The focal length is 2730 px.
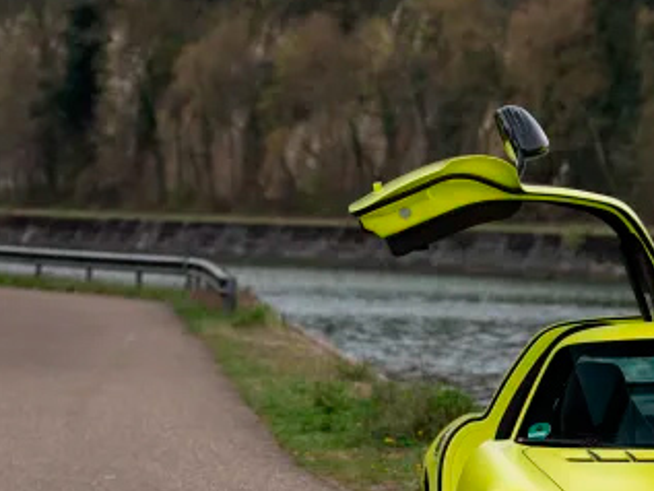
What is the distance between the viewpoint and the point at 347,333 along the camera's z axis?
60166mm

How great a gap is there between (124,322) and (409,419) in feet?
80.0

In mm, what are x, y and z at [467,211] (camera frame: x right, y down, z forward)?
(544, -132, 10597)

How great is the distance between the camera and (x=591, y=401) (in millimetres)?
10322

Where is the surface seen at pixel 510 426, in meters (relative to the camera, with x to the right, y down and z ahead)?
(0.73, 0.71, 10.80)

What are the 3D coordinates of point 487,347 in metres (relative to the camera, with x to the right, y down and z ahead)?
(3.23, 2.05, 54.77)

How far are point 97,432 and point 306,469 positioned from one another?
160 inches

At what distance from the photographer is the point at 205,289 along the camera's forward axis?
2326 inches

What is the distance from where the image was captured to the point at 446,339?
2278 inches

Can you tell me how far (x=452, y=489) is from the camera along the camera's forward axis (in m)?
11.1

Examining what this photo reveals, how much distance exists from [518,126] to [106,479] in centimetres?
1065

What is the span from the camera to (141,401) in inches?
1184

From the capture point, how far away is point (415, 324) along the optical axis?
64.5 m

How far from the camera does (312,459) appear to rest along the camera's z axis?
911 inches

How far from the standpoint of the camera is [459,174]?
10.5 m
